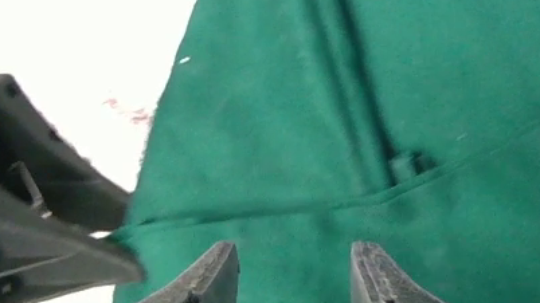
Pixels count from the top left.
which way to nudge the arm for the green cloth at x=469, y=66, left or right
Right for the green cloth.
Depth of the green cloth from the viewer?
0.185 m or so.
